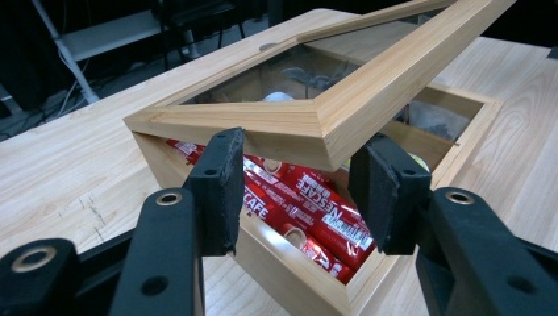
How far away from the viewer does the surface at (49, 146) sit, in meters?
approx. 0.366 m

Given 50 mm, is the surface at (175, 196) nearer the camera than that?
no

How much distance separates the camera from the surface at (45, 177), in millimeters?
approx. 322 mm

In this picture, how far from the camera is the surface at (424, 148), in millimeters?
approx. 222 mm

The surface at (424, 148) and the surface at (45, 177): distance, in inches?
approx. 15.5 in

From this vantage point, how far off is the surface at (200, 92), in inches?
approx. 11.1 in

